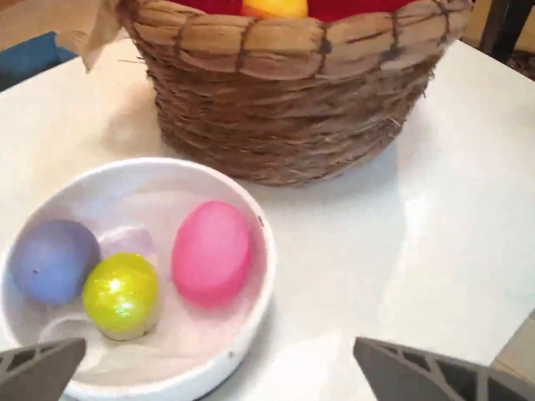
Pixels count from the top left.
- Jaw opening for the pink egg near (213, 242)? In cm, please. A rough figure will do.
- Around 4cm across.
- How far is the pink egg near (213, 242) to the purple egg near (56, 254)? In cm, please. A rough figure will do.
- They're about 8cm apart.
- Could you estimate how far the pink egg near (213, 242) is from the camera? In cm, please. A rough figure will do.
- About 20cm from the camera.
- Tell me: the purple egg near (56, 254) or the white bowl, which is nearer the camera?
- Looks like the purple egg.
